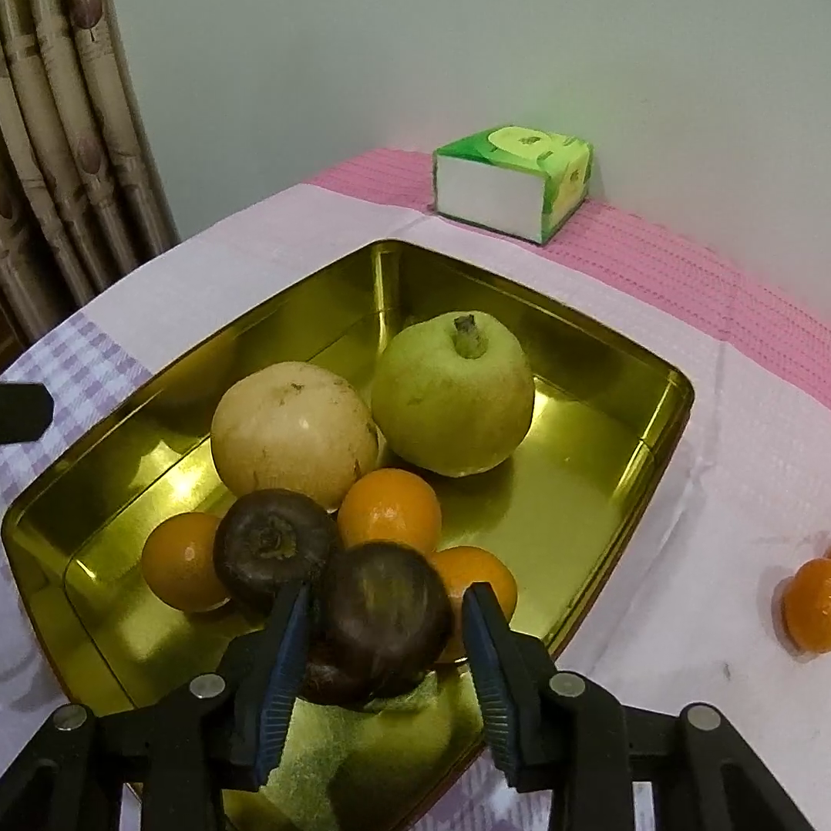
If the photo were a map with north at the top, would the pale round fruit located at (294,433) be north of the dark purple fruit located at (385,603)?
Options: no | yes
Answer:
yes
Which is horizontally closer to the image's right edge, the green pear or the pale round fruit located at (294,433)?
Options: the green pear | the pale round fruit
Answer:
the green pear
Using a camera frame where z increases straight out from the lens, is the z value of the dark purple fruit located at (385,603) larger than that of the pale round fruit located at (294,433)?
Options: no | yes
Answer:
no
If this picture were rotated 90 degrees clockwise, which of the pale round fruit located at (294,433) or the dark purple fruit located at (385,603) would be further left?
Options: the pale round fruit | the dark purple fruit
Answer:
the dark purple fruit
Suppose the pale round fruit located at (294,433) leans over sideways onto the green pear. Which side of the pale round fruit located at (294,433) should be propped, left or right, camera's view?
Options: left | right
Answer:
right
